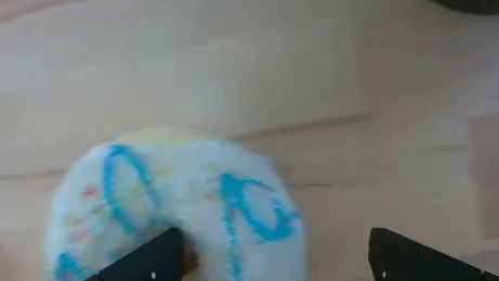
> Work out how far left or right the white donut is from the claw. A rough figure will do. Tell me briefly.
Looks like 4 cm left.
